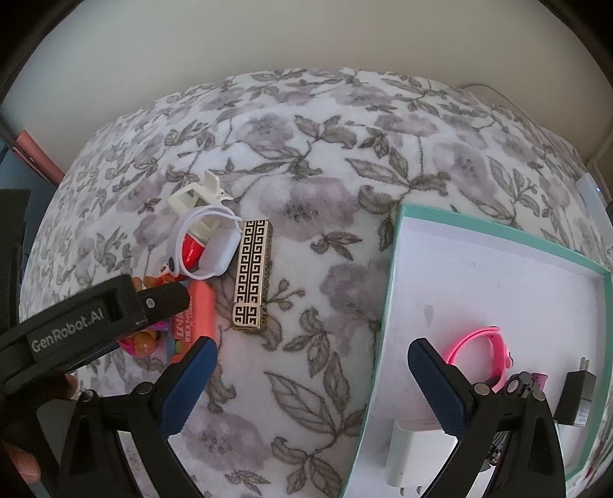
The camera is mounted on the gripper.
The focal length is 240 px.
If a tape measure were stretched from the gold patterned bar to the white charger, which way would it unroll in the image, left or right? right
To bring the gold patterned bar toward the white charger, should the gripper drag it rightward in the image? yes
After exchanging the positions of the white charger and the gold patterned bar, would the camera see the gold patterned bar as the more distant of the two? no
